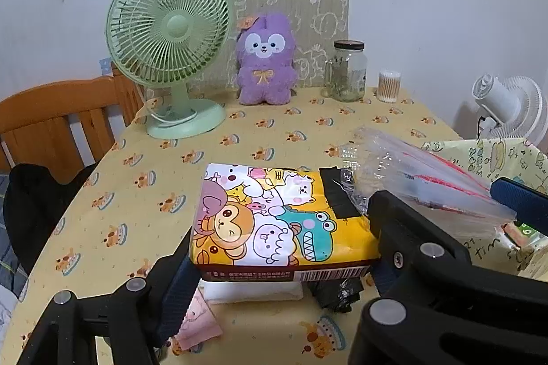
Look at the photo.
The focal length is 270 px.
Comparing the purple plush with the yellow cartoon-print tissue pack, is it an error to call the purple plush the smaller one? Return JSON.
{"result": "yes"}
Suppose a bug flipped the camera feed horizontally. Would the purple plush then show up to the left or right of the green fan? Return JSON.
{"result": "left"}
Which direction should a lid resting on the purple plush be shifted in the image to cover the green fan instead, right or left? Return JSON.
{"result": "left"}
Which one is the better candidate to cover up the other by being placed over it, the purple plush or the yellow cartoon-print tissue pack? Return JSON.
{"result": "the purple plush"}
